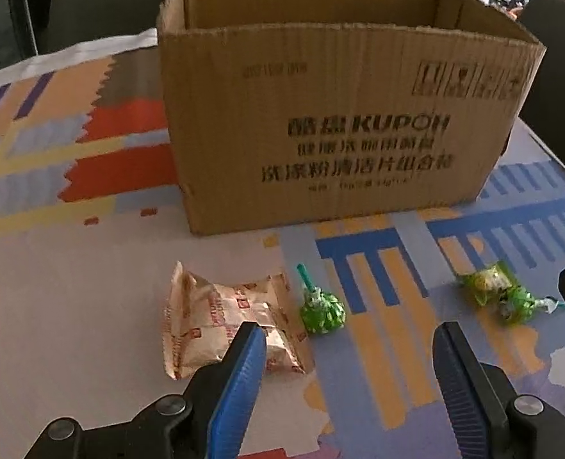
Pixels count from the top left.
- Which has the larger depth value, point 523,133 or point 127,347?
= point 523,133
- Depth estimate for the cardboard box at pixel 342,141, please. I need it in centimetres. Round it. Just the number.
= 23
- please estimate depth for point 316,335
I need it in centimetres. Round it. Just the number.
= 23
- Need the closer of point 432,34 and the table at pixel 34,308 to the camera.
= point 432,34
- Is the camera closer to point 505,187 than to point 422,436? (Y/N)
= N.
